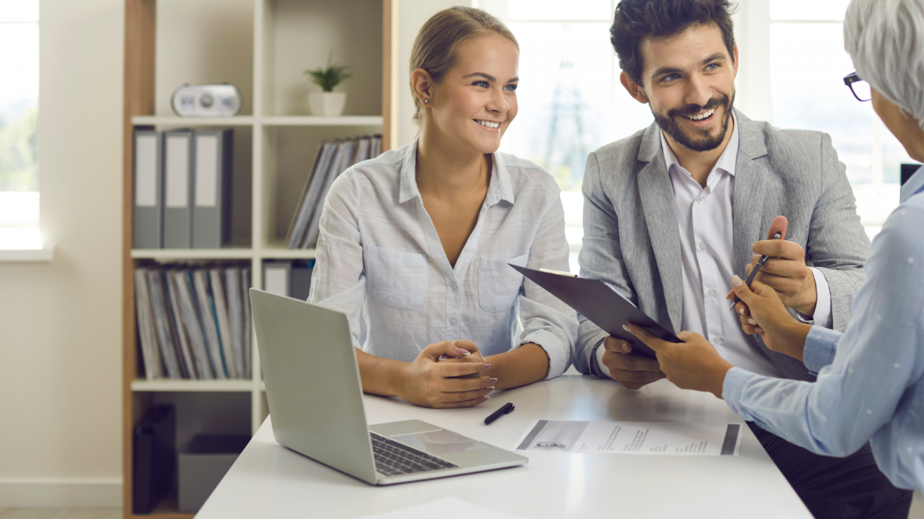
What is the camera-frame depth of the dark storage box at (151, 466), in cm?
243.9
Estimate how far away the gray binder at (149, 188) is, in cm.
240.8
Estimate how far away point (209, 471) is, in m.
2.441
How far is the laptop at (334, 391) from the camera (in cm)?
102.4
